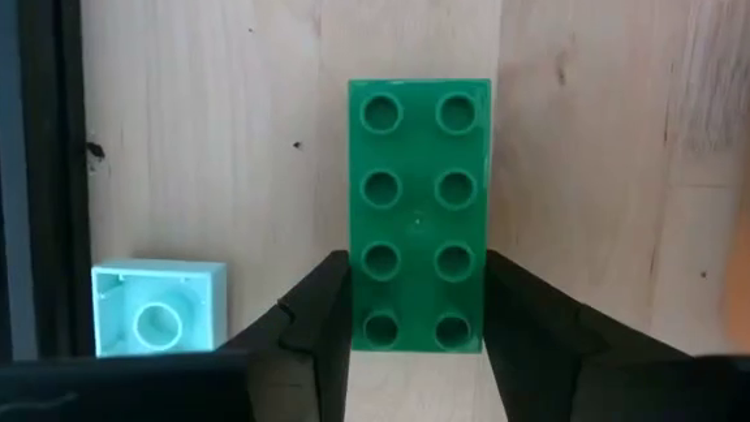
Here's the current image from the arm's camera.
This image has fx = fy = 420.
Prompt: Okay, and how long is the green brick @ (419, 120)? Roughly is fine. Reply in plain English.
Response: Physically, the green brick @ (419, 120) is about 2 inches in length.

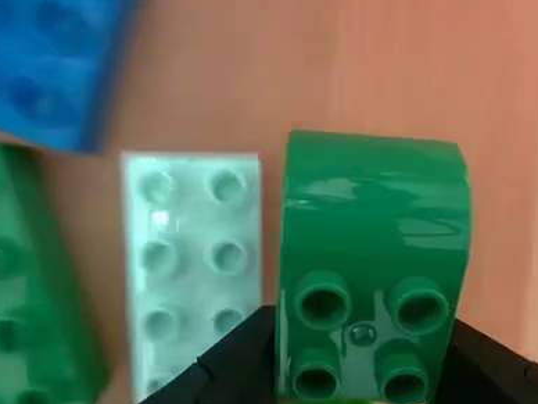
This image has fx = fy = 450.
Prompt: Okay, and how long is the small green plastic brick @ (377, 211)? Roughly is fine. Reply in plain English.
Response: Physically, the small green plastic brick @ (377, 211) is about 2 inches in length.

